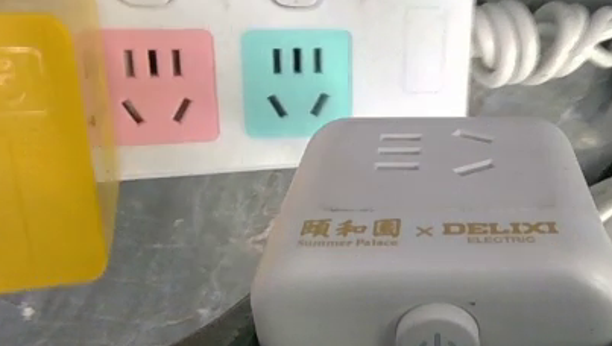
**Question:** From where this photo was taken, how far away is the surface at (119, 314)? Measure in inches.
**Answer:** Seen from the camera, the surface at (119, 314) lies at a depth of 10.3 in.

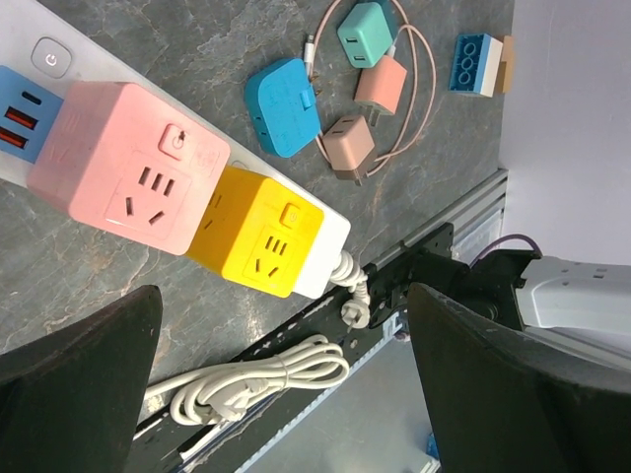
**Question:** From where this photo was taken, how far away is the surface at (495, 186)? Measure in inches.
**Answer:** Seen from the camera, the surface at (495, 186) lies at a depth of 28.5 in.

